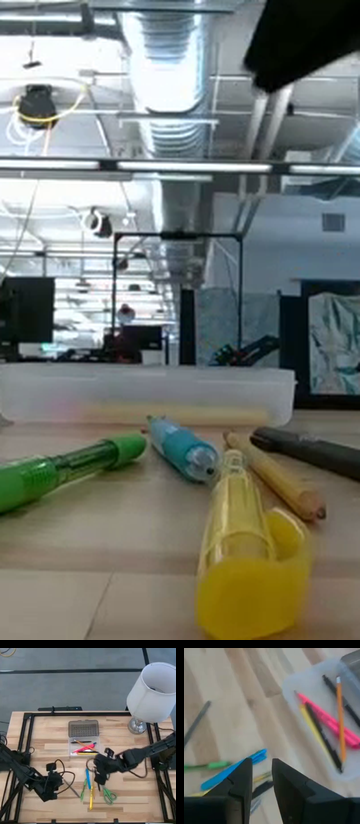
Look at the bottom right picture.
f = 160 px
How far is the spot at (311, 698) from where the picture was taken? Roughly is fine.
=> 351 millimetres
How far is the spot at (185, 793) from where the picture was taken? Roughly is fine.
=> 263 millimetres
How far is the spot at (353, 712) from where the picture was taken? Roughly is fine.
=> 337 millimetres
